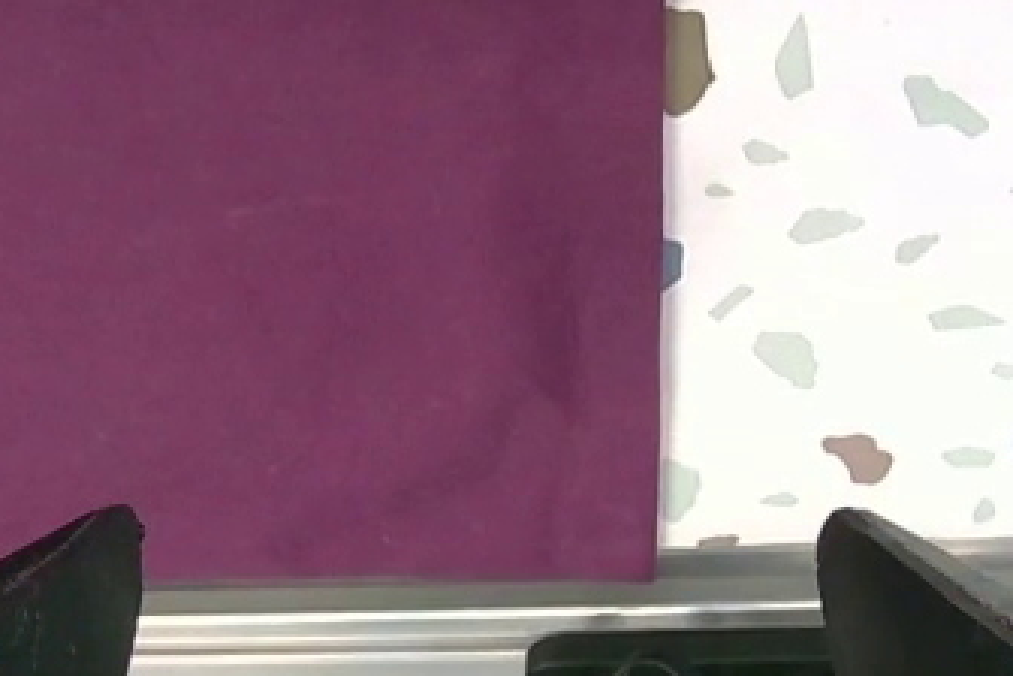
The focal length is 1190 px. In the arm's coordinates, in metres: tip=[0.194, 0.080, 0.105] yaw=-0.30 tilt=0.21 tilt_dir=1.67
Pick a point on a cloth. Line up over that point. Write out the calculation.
Cloth: at (73, 79)
Going straight down, the gripper lands at: (524, 160)
Gap right in the image ≈ -0.085 m
Gap up in the image ≈ 0.014 m
Image right, in the arm's axes = (cos(yaw), sin(yaw)) = (cos(-0.30), sin(-0.30)) = (0.955, -0.296)
Image up, in the arm's axes = (-sin(yaw), cos(yaw)) = (0.296, 0.955)
Move = gap right × image right + gap up × image up = -0.085 × (0.955, -0.296) + 0.014 × (0.296, 0.955) = (-0.077, 0.039) m
New position = tip + move = (0.194, 0.080) + (-0.077, 0.039) = (0.117, 0.119) m
Length of the move = √((-0.077)² + 0.039²) = 0.086 m
Lined up before the move (within 0.02 m)? 0.086 ≥ 0.02, so no
